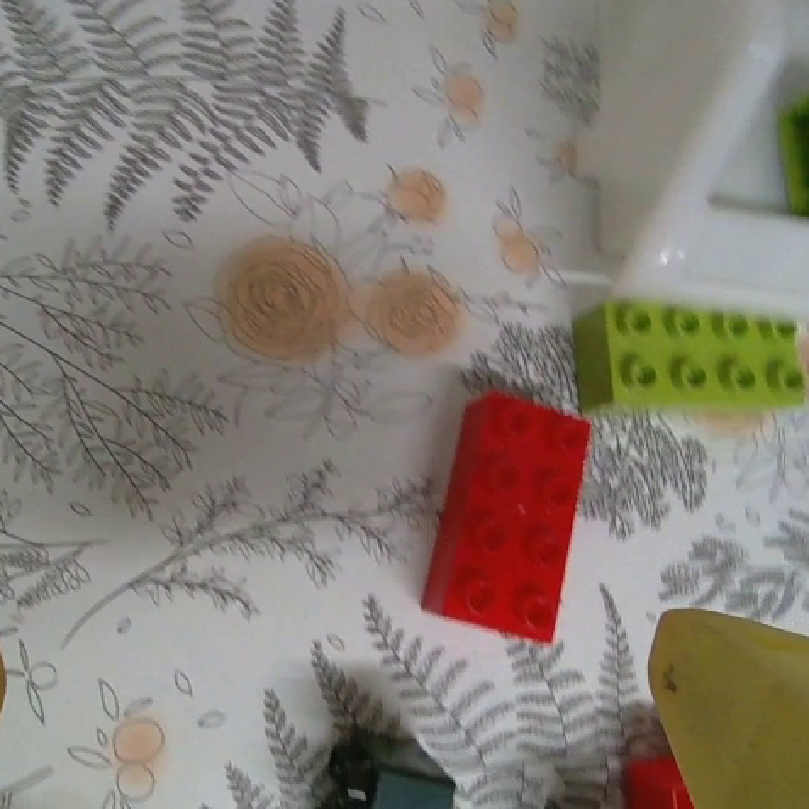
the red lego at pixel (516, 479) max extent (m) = 0.06
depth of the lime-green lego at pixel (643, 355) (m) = 0.19
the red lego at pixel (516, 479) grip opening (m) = 0.03
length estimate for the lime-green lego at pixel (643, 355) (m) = 0.07
